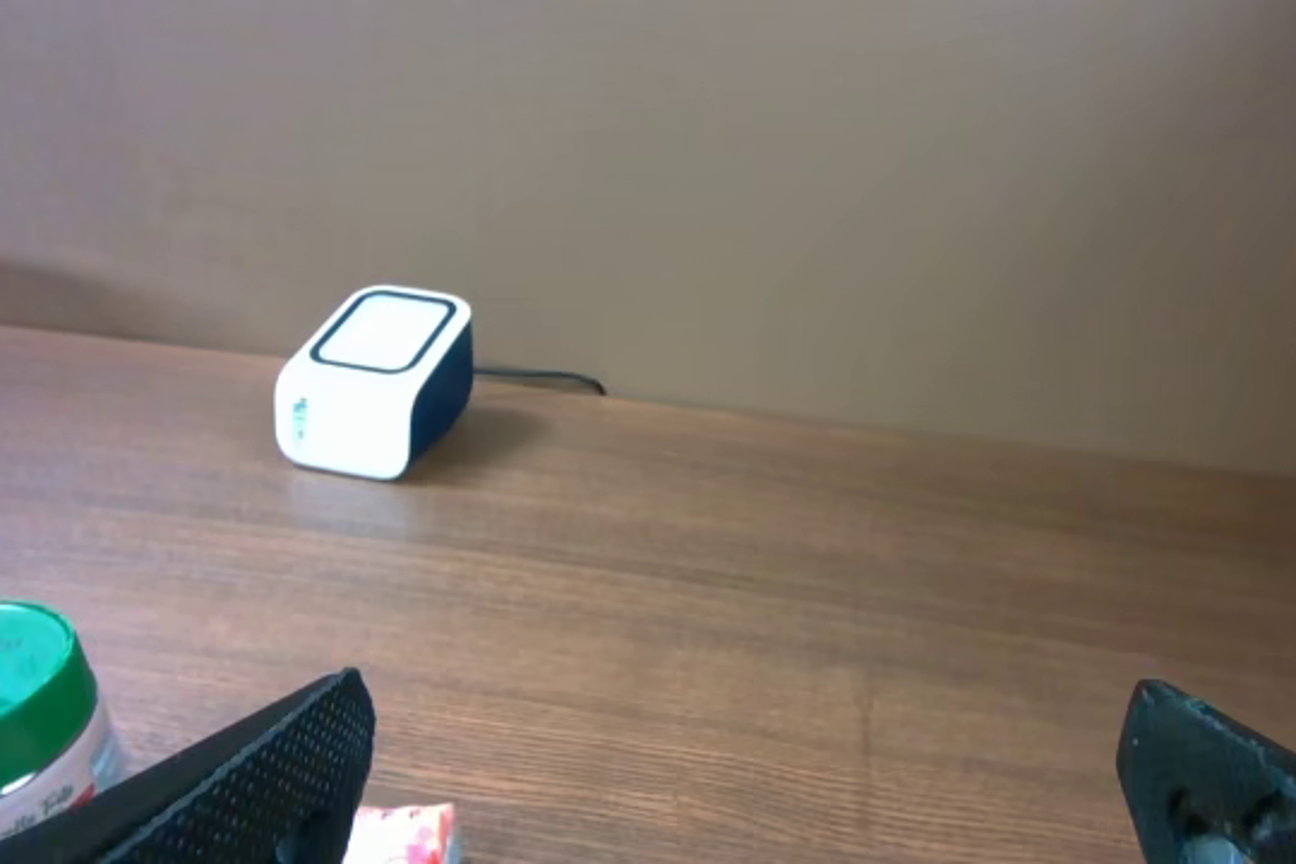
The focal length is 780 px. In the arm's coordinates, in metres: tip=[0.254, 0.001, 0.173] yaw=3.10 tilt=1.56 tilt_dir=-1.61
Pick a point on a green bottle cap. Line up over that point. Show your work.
Green bottle cap: at (42, 685)
Going straight down, the gripper lands: below the picture
Offset right in the picture ≈ -0.184 m
Offset up in the picture ≈ 0.089 m
Picture right, in the arm's axes = (cos(yaw), sin(yaw)) = (cos(3.10), sin(3.10)) = (-0.999, 0.042)
Picture up, in the arm's axes = (-sin(yaw), cos(yaw)) = (-0.042, -0.999)
Move = offset right · picture right + offset up · picture up = -0.184 · (-0.999, 0.042) + 0.089 · (-0.042, -0.999) = (0.180, -0.097) m
New position = tip + move = (0.254, 0.001) + (0.180, -0.097) = (0.434, -0.096) m
Length of the move = √(0.180² + (-0.097)²) = 0.204 m
Lined up before moving (within 0.02 m)? 0.204 ≥ 0.02, so no
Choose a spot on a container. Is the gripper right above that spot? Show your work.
Container: at (51, 745)
Going straight down, the gripper lands: below the picture
Offset right in the picture ≈ -0.182 m
Offset up in the picture ≈ 0.084 m
Picture right, in the arm's axes = (cos(yaw), sin(yaw)) = (cos(3.10), sin(3.10)) = (-0.999, 0.042)
Picture up, in the arm's axes = (-sin(yaw), cos(yaw)) = (-0.042, -0.999)
Move = offset right · picture right + offset up · picture up = -0.182 · (-0.999, 0.042) + 0.084 · (-0.042, -0.999) = (0.178, -0.092) m
New position = tip + move = (0.254, 0.001) + (0.178, -0.092) = (0.432, -0.091) m
Length of the move = √(0.178² + (-0.092)²) = 0.200 m
Lined up (within 0.02 m)? 0.200 ≥ 0.02, so no
